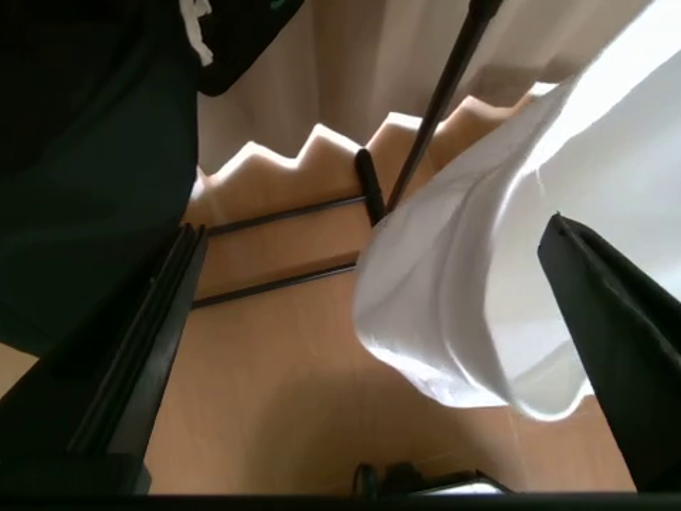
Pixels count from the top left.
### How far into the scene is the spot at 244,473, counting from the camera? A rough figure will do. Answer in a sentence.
Seen from the camera, the spot at 244,473 lies at a depth of 99 centimetres.

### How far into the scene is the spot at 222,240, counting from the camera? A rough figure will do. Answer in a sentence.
Seen from the camera, the spot at 222,240 lies at a depth of 114 centimetres.

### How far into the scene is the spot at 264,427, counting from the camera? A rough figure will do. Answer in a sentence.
Seen from the camera, the spot at 264,427 lies at a depth of 102 centimetres.

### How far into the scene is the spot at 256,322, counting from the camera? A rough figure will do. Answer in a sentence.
Seen from the camera, the spot at 256,322 lies at a depth of 108 centimetres.

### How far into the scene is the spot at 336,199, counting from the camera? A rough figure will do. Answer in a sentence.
Seen from the camera, the spot at 336,199 lies at a depth of 116 centimetres.

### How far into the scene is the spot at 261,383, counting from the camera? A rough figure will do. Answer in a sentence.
Seen from the camera, the spot at 261,383 lies at a depth of 104 centimetres.

